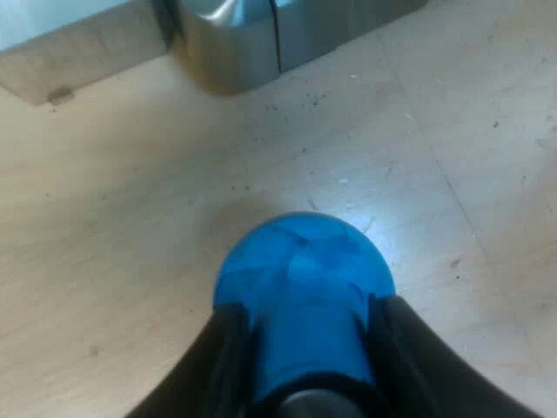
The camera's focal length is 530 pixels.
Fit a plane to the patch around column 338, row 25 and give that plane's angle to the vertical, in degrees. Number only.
7
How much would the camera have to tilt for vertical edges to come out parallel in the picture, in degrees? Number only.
84
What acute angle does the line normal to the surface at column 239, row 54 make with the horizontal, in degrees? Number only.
11
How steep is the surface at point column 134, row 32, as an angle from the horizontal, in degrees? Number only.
90
